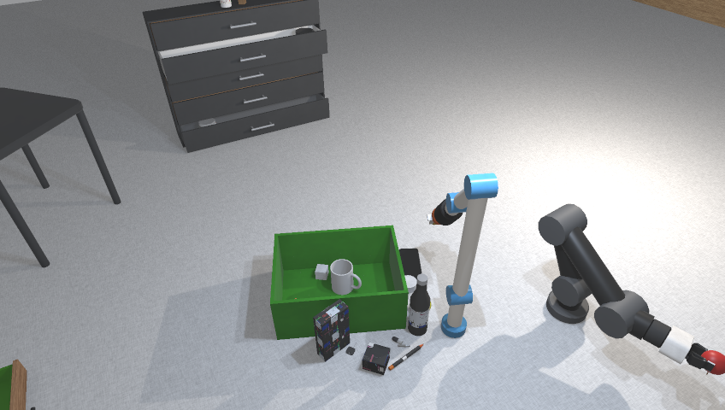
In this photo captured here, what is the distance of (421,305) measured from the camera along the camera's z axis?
4.554 feet

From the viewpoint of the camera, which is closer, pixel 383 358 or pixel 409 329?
pixel 383 358

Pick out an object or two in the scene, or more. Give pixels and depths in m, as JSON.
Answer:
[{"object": "box", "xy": [376, 358], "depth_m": 1.361}, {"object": "phone", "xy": [410, 261], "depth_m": 1.714}, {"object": "bottle", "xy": [419, 307], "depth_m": 1.393}, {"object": "cube", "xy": [321, 272], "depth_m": 1.635}]

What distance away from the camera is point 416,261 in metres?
1.71

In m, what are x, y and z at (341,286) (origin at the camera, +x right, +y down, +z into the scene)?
(-0.069, 0.269, 1.578)

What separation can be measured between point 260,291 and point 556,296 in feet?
3.15

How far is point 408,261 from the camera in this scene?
1714 millimetres

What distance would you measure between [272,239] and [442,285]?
0.66 metres

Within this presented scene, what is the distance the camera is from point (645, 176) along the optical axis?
6.961 feet

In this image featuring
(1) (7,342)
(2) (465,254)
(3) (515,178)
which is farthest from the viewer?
(3) (515,178)

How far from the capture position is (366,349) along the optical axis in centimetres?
138.4

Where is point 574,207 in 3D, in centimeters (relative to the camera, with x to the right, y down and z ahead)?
(63.2, 0.9, 142.3)

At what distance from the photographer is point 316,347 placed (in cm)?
140.7

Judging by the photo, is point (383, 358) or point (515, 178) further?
point (515, 178)

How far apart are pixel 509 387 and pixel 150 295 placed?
1.18 meters

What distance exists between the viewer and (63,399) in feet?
4.35

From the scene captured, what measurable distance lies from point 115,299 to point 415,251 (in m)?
1.04

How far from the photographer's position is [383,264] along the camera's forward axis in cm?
171.3
